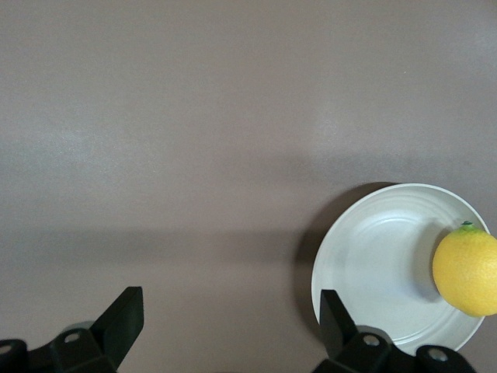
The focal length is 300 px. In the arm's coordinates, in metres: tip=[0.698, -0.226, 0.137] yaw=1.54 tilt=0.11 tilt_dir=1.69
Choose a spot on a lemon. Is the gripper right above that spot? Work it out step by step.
Lemon: pixel (467, 270)
Going straight down, the gripper lands at: (225, 242)
Error right in the picture: about 0.219 m
Error up in the picture: about -0.024 m
Picture right, in the arm's axes = (cos(yaw), sin(yaw)) = (cos(1.54), sin(1.54)) = (0.031, 1.000)
Picture up, in the arm's axes = (-sin(yaw), cos(yaw)) = (-1.000, 0.031)
Move = error right * picture right + error up * picture up = 0.219 * (0.031, 1.000) + (-0.024) * (-1.000, 0.031) = (0.031, 0.218) m
Goal = tip + move = (0.698, -0.226) + (0.031, 0.218) = (0.729, -0.008) m
Distance to move = sqrt(0.031^2 + 0.218^2) = 0.220 m
Lined up (within 0.02 m)? 0.220 >= 0.02, so no
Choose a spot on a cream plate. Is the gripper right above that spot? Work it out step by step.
Cream plate: pixel (380, 264)
Going straight down, the gripper lands at: (225, 242)
Error right in the picture: about 0.162 m
Error up in the picture: about -0.031 m
Picture right, in the arm's axes = (cos(yaw), sin(yaw)) = (cos(1.54), sin(1.54)) = (0.031, 1.000)
Picture up, in the arm's axes = (-sin(yaw), cos(yaw)) = (-1.000, 0.031)
Move = error right * picture right + error up * picture up = 0.162 * (0.031, 1.000) + (-0.031) * (-1.000, 0.031) = (0.036, 0.161) m
Goal = tip + move = (0.698, -0.226) + (0.036, 0.161) = (0.734, -0.065) m
Distance to move = sqrt(0.036^2 + 0.161^2) = 0.165 m
Lined up (within 0.02 m)? 0.165 >= 0.02, so no
